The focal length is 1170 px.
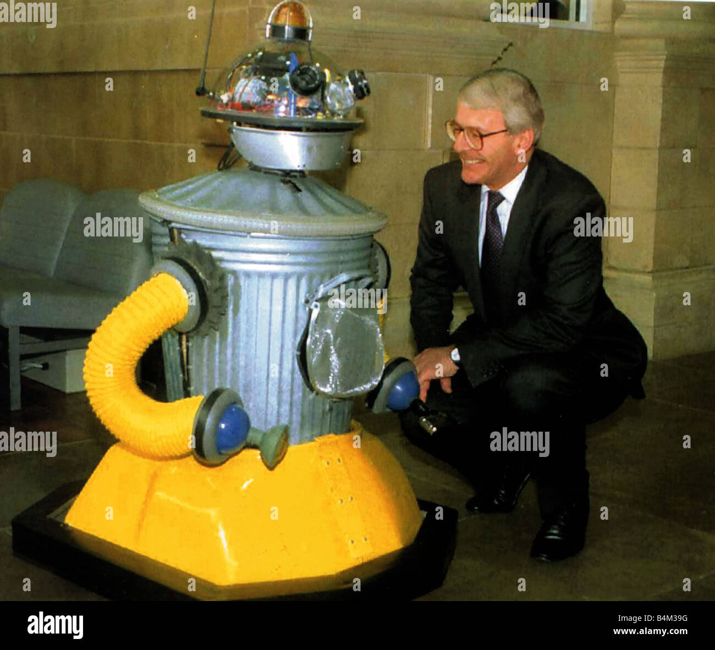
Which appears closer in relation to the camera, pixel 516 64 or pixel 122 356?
pixel 122 356

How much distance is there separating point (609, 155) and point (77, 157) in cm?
318

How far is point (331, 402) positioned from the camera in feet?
11.7

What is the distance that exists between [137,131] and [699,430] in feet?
11.0

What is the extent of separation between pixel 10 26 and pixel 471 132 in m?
4.59

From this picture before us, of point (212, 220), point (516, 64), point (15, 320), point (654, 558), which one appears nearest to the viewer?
point (212, 220)

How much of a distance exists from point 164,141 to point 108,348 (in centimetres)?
310

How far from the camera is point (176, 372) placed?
11.7 ft

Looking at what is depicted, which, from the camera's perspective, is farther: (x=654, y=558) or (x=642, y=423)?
(x=642, y=423)

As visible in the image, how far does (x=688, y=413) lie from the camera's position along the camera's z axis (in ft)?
18.6

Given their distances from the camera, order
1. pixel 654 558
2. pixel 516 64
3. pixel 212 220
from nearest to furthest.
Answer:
pixel 212 220
pixel 654 558
pixel 516 64

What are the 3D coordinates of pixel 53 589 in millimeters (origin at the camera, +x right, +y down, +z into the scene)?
(-914, 795, 3518)

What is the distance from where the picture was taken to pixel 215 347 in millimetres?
3459

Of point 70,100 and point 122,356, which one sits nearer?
point 122,356

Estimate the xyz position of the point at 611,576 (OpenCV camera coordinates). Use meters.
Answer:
(0.82, 0.81, 3.76)

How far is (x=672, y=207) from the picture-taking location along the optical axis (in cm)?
698

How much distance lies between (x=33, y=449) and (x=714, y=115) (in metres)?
4.56

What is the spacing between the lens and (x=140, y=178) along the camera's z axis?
253 inches

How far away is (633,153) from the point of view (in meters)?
6.94

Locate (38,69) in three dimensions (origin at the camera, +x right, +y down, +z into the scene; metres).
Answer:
(-1.96, -1.57, 7.18)

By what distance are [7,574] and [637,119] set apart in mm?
4729

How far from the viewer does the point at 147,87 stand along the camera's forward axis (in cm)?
629

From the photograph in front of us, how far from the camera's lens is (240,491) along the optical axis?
3377mm
